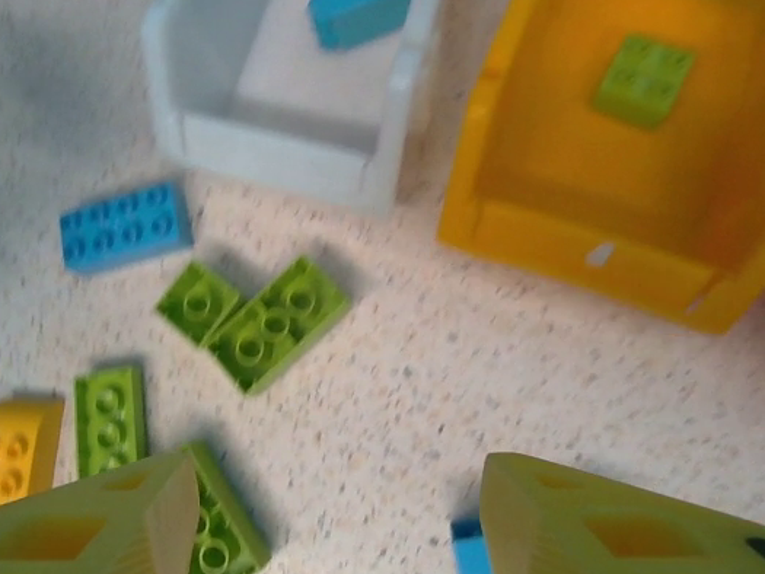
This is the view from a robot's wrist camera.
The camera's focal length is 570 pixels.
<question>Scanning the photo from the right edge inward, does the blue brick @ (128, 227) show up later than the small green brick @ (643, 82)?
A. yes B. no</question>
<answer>A</answer>
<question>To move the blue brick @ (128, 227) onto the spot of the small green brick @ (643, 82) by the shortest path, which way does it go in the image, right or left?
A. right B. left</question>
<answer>A</answer>
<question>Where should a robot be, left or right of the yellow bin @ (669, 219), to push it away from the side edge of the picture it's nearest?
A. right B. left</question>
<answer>A</answer>
